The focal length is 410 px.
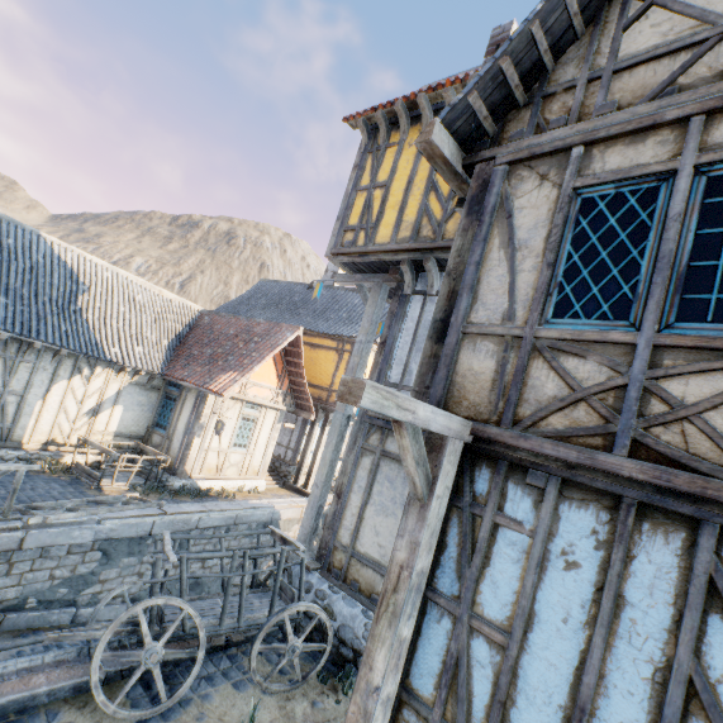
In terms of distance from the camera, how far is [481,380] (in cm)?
388

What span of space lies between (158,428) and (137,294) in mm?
4931

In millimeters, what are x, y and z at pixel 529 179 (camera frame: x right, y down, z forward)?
(1693, -1832, 4210)

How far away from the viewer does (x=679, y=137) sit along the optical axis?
3.39 metres

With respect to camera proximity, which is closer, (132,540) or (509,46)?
(509,46)

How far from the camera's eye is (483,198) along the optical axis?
4.54 m

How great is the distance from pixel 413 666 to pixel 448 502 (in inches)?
60.0

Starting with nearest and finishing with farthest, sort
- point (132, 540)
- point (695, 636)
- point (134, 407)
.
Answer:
point (695, 636)
point (132, 540)
point (134, 407)

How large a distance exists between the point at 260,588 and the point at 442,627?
3943 millimetres

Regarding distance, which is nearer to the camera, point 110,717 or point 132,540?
point 110,717

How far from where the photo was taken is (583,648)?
291 centimetres

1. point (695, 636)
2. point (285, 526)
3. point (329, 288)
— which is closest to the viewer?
point (695, 636)

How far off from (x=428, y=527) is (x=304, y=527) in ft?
16.8

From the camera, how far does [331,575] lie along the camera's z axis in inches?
275

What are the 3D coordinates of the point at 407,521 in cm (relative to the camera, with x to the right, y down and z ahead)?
(40, 142, 355)

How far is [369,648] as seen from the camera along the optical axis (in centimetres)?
342

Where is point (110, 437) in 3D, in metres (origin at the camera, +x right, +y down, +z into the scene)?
(-8.17, 2.48, 12.87)

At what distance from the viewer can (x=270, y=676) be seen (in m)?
5.24

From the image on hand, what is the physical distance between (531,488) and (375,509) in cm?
388

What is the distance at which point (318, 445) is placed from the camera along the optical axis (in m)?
17.6

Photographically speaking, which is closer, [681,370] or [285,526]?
[681,370]

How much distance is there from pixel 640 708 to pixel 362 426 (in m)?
5.55

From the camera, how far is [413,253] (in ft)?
24.0
